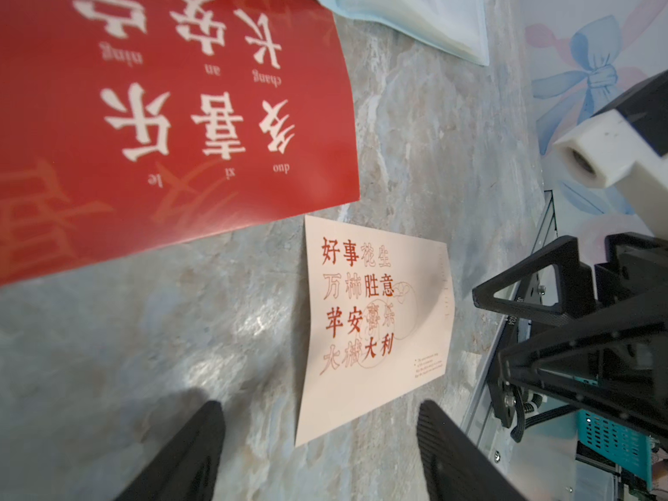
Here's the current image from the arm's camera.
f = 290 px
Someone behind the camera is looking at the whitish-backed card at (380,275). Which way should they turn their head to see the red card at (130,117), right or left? left
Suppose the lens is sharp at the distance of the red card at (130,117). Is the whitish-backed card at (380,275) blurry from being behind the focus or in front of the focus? behind the focus
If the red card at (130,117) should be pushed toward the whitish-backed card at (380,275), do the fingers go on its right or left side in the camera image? left
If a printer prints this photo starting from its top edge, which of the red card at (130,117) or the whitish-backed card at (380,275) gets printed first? the red card
